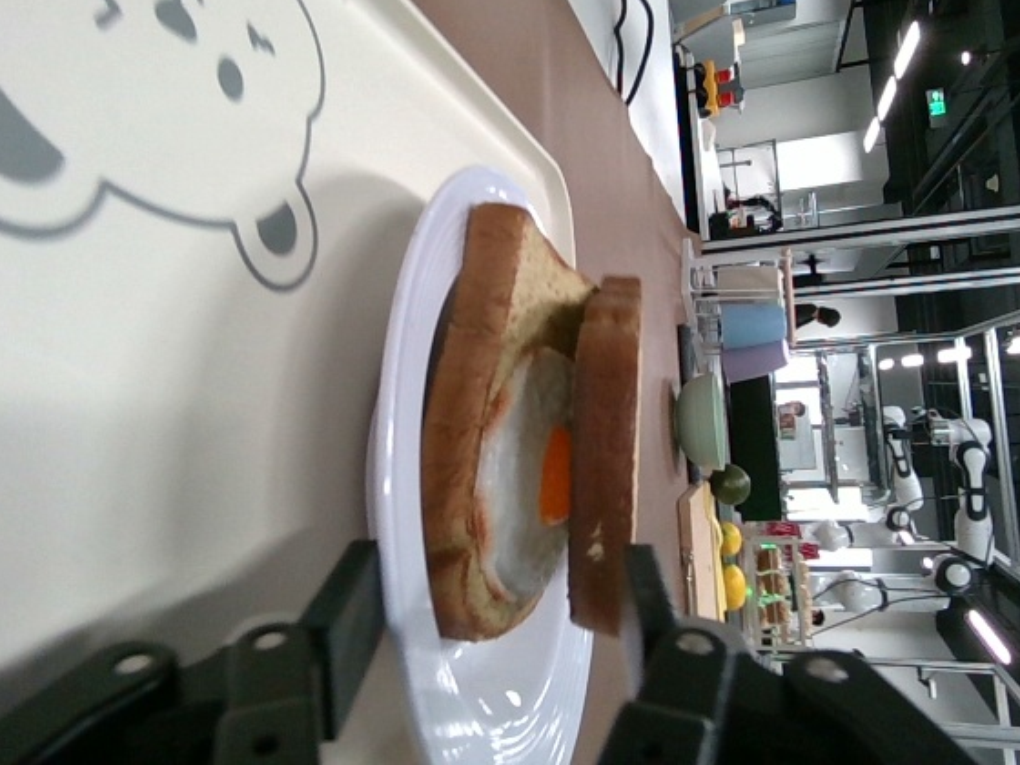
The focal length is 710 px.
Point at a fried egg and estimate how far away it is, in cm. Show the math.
Pixel: (525, 459)
Edge pixels: (520, 596), (527, 354)
Apparent size = sqrt((527 - 520)^2 + (596 - 354)^2) = 242 px
True size: about 8.0 cm
Depth = focal length * true size / apparent size = 710 * 8.0 / 242 = 23.5 cm
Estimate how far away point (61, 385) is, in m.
0.127
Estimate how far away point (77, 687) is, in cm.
10.0
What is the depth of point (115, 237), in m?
0.141
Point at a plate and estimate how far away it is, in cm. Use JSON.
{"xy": [499, 700], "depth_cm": 24.1}
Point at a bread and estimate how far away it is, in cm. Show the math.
Pixel: (605, 405)
Edge pixels: (572, 454), (636, 456)
Apparent size = sqrt((636 - 572)^2 + (456 - 454)^2) = 64 px
True size: about 1.9 cm
Depth = focal length * true size / apparent size = 710 * 1.9 / 64 = 21.1 cm
